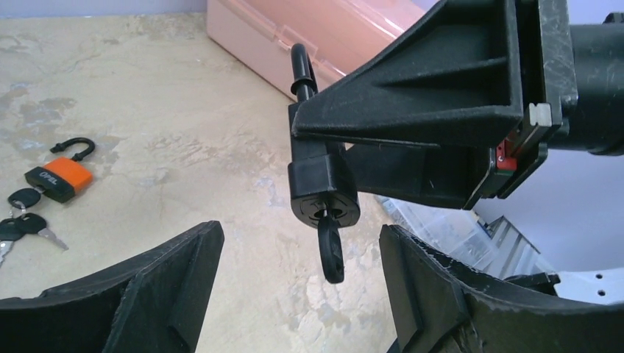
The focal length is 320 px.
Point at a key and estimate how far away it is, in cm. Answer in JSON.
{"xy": [31, 223], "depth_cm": 32.1}
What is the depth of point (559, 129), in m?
0.115
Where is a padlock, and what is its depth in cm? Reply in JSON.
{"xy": [61, 176], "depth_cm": 34.5}
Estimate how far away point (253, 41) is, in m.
0.568
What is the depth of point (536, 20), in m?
0.121
